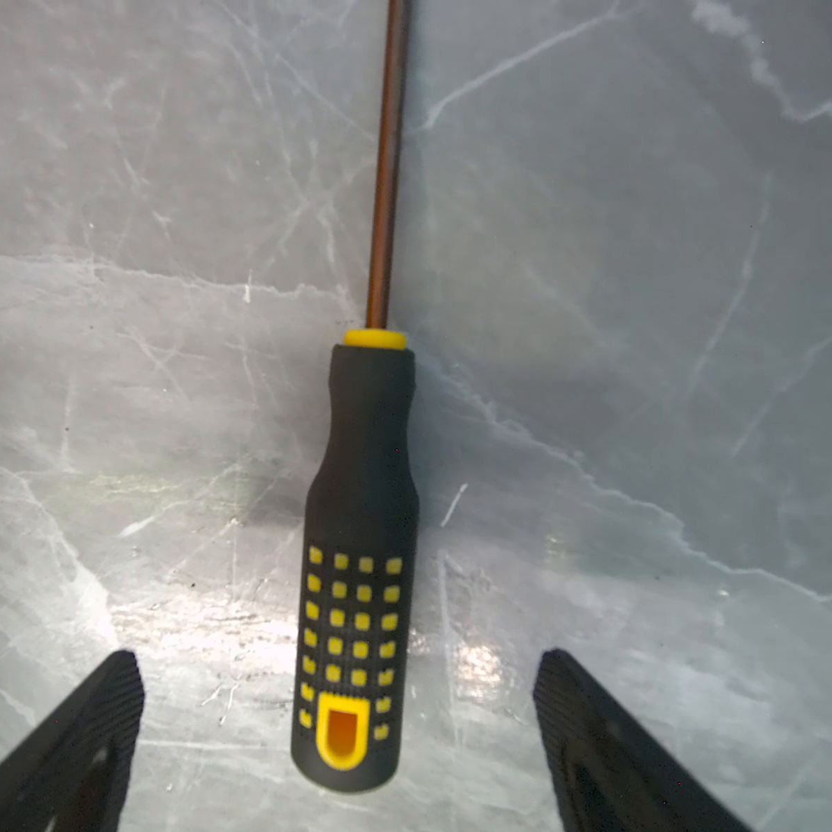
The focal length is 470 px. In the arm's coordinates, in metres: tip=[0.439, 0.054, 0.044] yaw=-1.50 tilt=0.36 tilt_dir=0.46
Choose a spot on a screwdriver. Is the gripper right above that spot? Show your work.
Screwdriver: pixel (359, 531)
Spot straight below the gripper: (346, 664)
Offset right in the image ~ 0.003 m
Offset up in the image ~ 0.026 m
Image right, in the arm's axes = (cos(yaw), sin(yaw)) = (cos(-1.50), sin(-1.50)) = (0.071, -0.997)
Image up, in the arm's axes = (-sin(yaw), cos(yaw)) = (0.997, 0.071)
Move = offset right * image right + offset up * image up = 0.003 * (0.071, -0.997) + 0.026 * (0.997, 0.071) = (0.026, -0.001) m
New position = tip + move = (0.439, 0.054) + (0.026, -0.001) = (0.465, 0.053) m
Length of the move = sqrt(0.026**2 + (-0.001)**2) = 0.026 m
Lined up (within 0.02 m)? 0.026 >= 0.02, so no
